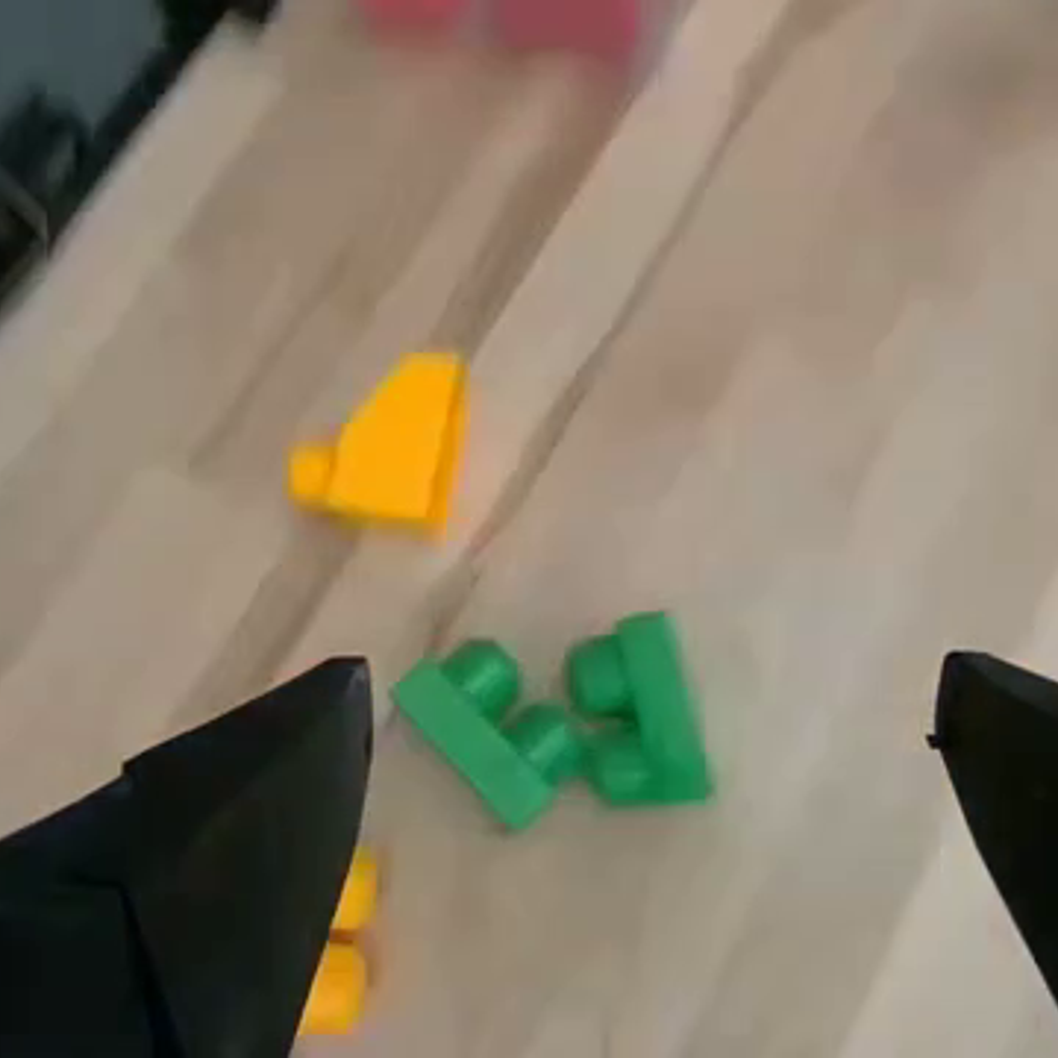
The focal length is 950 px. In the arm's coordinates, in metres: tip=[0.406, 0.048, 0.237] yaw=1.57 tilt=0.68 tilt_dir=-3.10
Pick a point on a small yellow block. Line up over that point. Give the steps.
Small yellow block: at (377, 474)
Where the gripper would land: (624, 794)
Error right in the picture ≈ -0.086 m
Error up in the picture ≈ 0.108 m
Picture right, in the arm's axes = (cos(yaw), sin(yaw)) = (cos(1.57), sin(1.57)) = (0.001, 1.000)
Picture up, in the arm's axes = (-sin(yaw), cos(yaw)) = (-1.000, 0.001)
Move = error right × picture right + error up × picture up = -0.086 × (0.001, 1.000) + 0.108 × (-1.000, 0.001) = (-0.108, -0.086) m
Goal = tip + move = (0.406, 0.048) + (-0.108, -0.086) = (0.298, -0.038) m
Length of the move = √((-0.108)² + (-0.086)²) = 0.138 m
Lined up before moving (within 0.02 m)? 0.138 ≥ 0.02, so no
